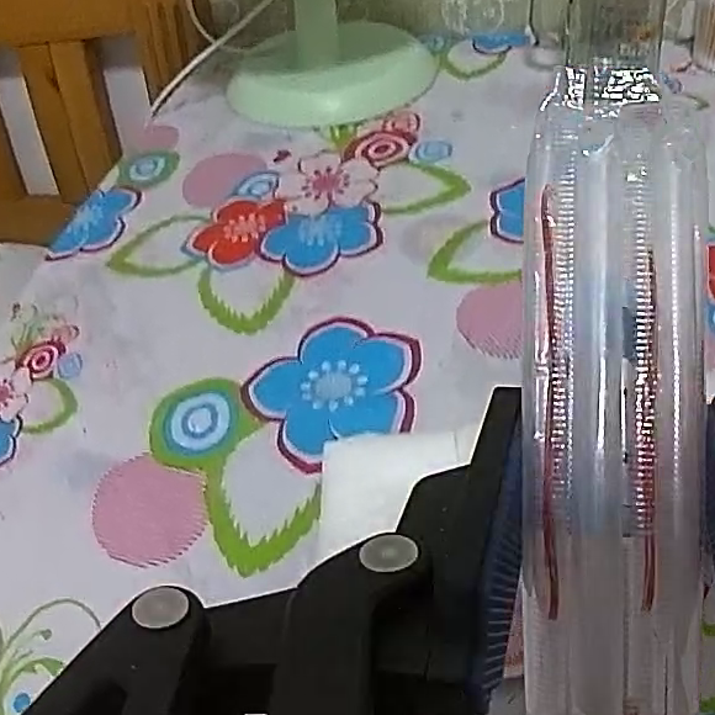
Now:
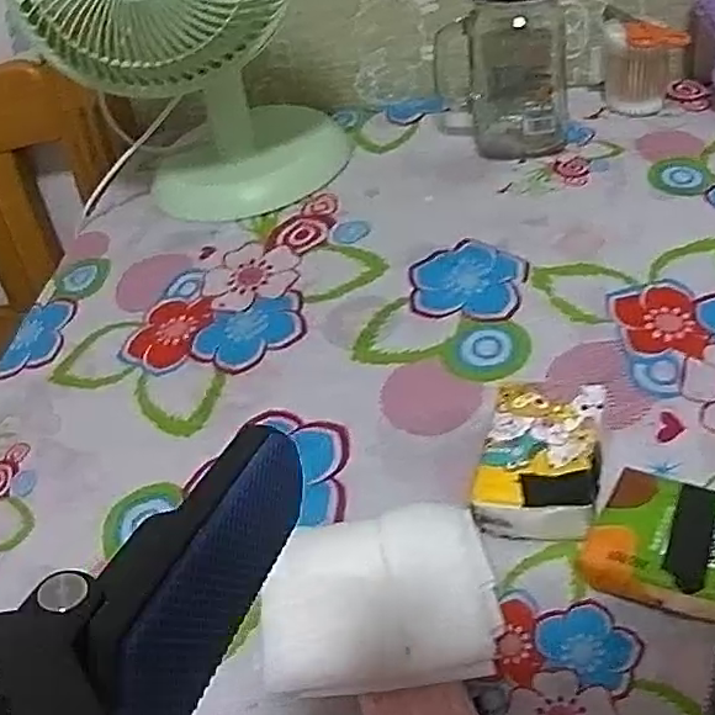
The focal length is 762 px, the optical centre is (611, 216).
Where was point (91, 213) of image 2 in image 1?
[161, 108]
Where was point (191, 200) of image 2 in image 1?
[268, 104]
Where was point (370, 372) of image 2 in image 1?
[446, 289]
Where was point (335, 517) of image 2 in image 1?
[401, 427]
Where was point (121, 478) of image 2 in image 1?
[175, 370]
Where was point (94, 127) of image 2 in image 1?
[171, 25]
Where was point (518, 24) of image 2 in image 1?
out of view
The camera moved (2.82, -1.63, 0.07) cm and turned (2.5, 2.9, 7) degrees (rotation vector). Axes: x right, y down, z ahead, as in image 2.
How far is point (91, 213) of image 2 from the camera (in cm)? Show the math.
Match in image 1: (161, 108)
Lens distortion: too large to triangulate
Depth ≈ 51.7 cm
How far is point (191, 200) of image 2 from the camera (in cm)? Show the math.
Match in image 1: (268, 104)
Lens distortion: too large to triangulate
Depth ≈ 51.5 cm
